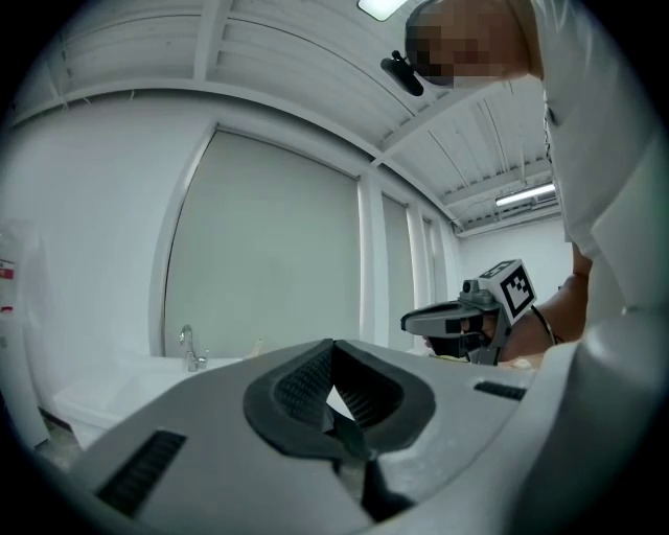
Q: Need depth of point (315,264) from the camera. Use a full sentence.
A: Point (315,264) lies at roughly 1.37 m from the camera.
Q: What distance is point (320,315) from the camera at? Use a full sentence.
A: Point (320,315) appears at a camera distance of 1.32 m.
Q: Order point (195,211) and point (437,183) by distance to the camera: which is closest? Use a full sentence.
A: For point (195,211) versus point (437,183), closer to the camera is point (195,211).
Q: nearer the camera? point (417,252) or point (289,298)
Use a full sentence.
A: From the camera's viewpoint, the closer of point (417,252) and point (289,298) is point (289,298).
